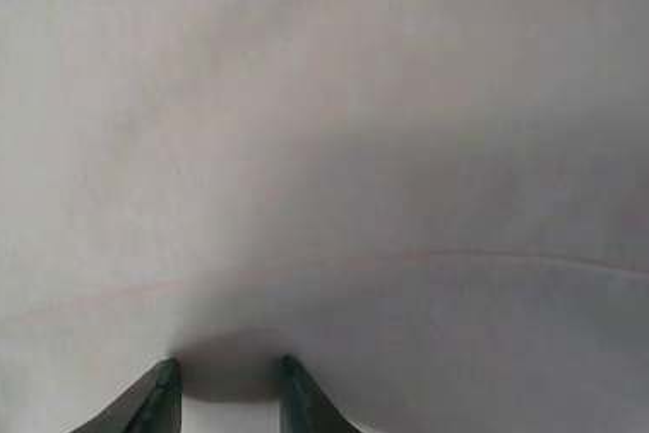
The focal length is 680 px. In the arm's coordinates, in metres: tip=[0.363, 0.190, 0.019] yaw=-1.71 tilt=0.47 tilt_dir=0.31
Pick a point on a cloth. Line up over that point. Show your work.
Cloth: pixel (440, 144)
Spot straight below the gripper: (234, 362)
Offset right in the image ≈ 0.040 m
Offset up in the image ≈ 0.052 m
Image right, in the arm's axes = (cos(yaw), sin(yaw)) = (cos(-1.71), sin(-1.71)) = (-0.139, -0.990)
Image up, in the arm's axes = (-sin(yaw), cos(yaw)) = (0.990, -0.139)
Move = offset right · image right + offset up · image up = 0.040 · (-0.139, -0.990) + 0.052 · (0.990, -0.139) = (0.046, -0.047) m
New position = tip + move = (0.363, 0.190) + (0.046, -0.047) = (0.409, 0.143) m
Length of the move = √(0.046² + (-0.047)²) = 0.066 m
Lined up to begin with (within 0.02 m)? 0.066 ≥ 0.02, so no
